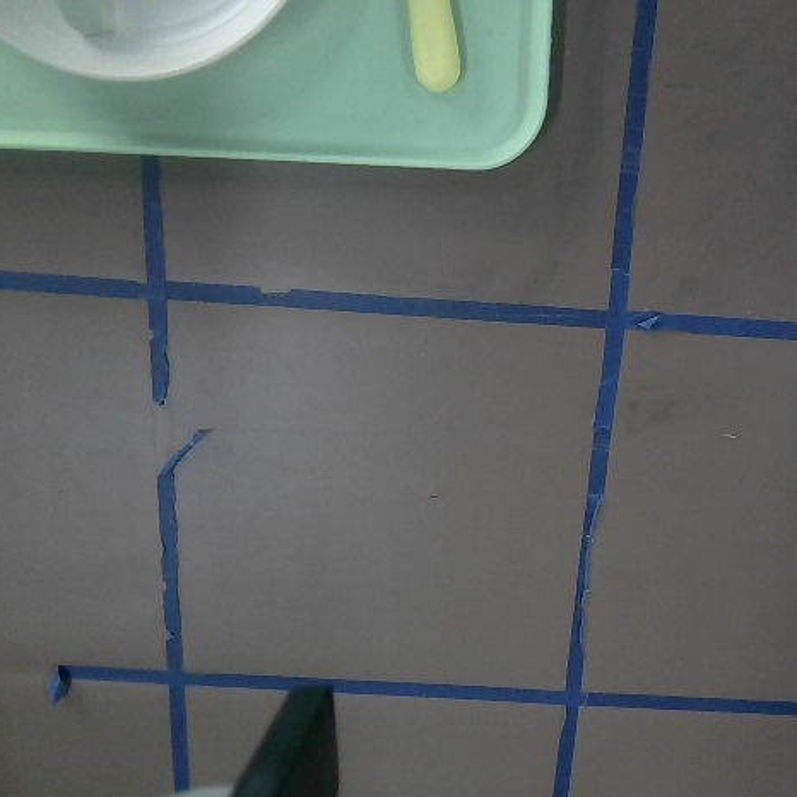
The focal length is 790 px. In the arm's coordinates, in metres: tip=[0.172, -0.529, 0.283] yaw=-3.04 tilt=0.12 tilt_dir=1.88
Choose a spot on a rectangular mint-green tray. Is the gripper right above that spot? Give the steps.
Rectangular mint-green tray: pixel (322, 89)
Spot straight below the gripper: (525, 407)
Offset right in the image ≈ -0.096 m
Offset up in the image ≈ 0.165 m
Image right, in the arm's axes = (cos(yaw), sin(yaw)) = (cos(-3.04), sin(-3.04)) = (-0.995, -0.101)
Image up, in the arm's axes = (-sin(yaw), cos(yaw)) = (0.101, -0.995)
Move = offset right · image right + offset up · image up = -0.096 · (-0.995, -0.101) + 0.165 · (0.101, -0.995) = (0.112, -0.154) m
New position = tip + move = (0.172, -0.529) + (0.112, -0.154) = (0.284, -0.683) m
Length of the move = √(0.112² + (-0.154)²) = 0.190 m
Lined up (within 0.02 m)? 0.190 ≥ 0.02, so no
